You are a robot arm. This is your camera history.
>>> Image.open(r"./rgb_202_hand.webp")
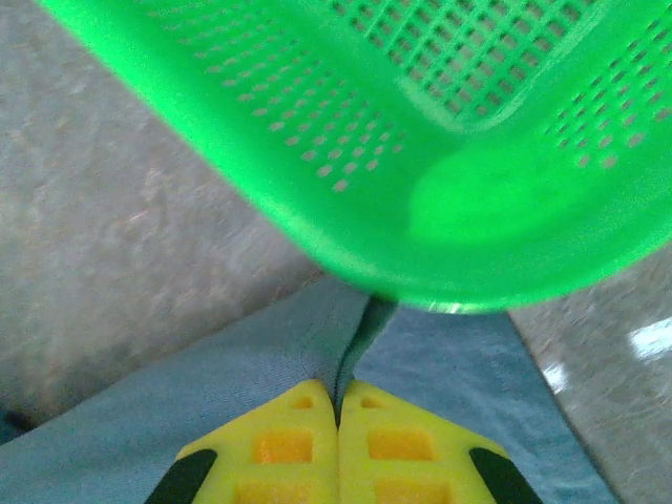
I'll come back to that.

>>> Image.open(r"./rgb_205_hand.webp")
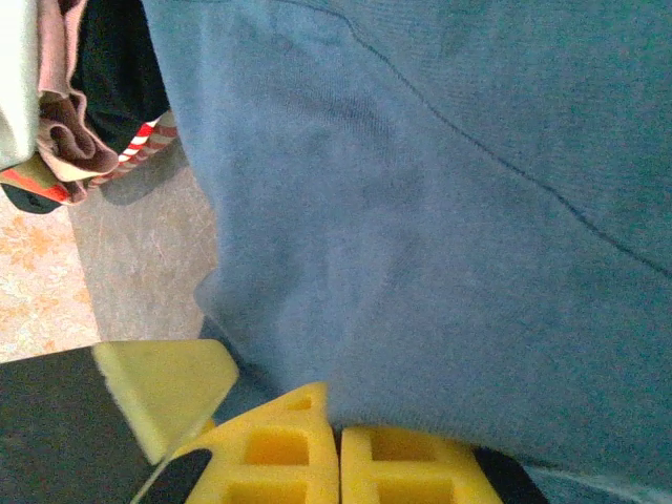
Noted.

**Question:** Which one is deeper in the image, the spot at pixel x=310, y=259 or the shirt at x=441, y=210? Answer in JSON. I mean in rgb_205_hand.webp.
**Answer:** {"estimate": "spot at pixel x=310, y=259"}

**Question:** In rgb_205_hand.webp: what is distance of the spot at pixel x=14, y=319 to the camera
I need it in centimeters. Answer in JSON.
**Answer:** {"estimate_cm": 44.0}

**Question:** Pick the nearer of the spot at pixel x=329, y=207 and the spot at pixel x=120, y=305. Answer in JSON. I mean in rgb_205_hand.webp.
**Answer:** {"estimate": "spot at pixel x=329, y=207"}

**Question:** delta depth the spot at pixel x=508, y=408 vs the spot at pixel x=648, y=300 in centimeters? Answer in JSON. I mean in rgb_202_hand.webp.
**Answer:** {"estimate_cm": 4.0}

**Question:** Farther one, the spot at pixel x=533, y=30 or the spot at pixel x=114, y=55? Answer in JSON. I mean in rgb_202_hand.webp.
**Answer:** {"estimate": "spot at pixel x=533, y=30"}

